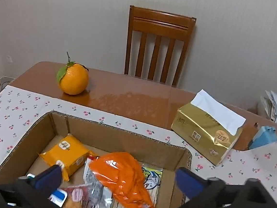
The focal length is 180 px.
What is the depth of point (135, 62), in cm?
110.4
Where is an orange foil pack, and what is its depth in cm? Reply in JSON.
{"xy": [124, 182], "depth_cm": 24.3}
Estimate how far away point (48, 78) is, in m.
0.500
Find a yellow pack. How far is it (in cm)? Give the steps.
Location: (64, 155)
Opposite edges: (57, 143), (79, 168)
Size in pixels = √((79 − 57)² + (168 − 143)²) = 33 px
True size ≈ 5.5 cm
Depth = focal length × true size ÷ size in pixels = 180 × 5.5 ÷ 33 = 30.0 cm
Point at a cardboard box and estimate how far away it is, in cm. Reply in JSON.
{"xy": [128, 134], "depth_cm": 27.9}
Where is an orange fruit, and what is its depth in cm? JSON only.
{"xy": [73, 78], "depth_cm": 41.0}
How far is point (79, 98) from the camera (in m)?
0.443
